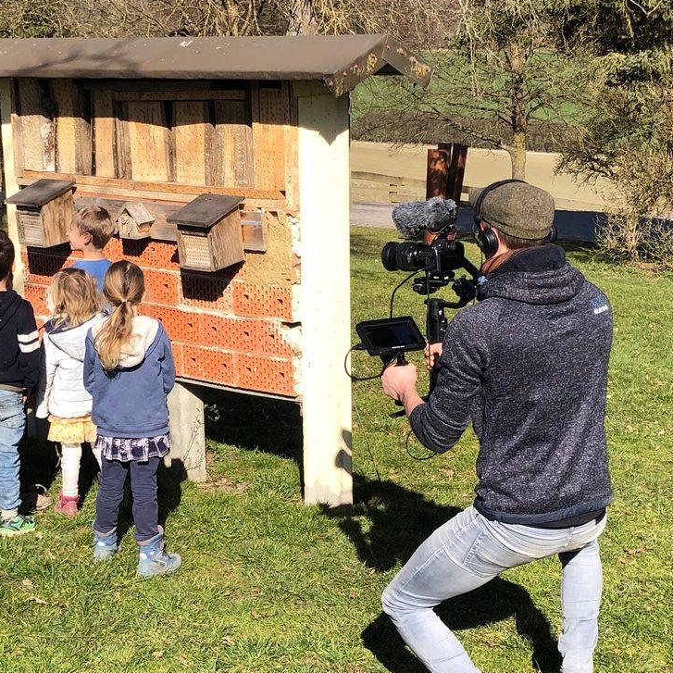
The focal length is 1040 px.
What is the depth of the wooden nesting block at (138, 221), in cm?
575.4
